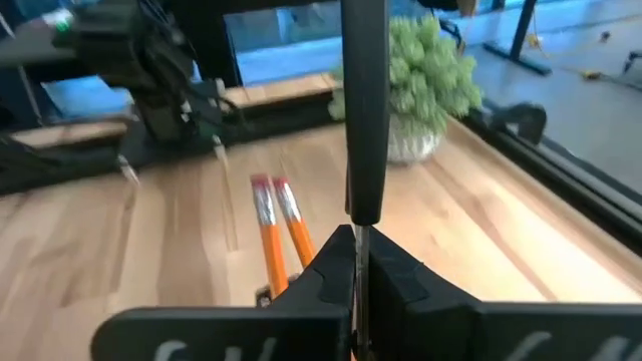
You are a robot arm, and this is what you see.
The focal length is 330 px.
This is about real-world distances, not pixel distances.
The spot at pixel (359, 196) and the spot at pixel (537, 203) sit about 29.3 cm from each other.
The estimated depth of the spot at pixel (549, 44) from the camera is 298.4 cm.
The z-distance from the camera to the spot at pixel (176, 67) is 34.9 cm.
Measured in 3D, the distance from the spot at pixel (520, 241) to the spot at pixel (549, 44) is 356.5 cm.
